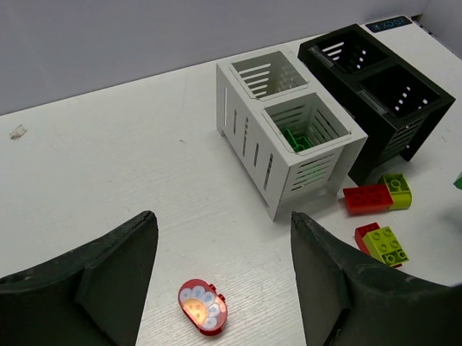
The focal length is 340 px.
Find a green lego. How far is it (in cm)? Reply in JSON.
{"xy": [399, 188], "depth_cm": 48.9}
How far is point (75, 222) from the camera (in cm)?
45.8
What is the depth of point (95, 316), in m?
0.084
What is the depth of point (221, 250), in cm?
44.2
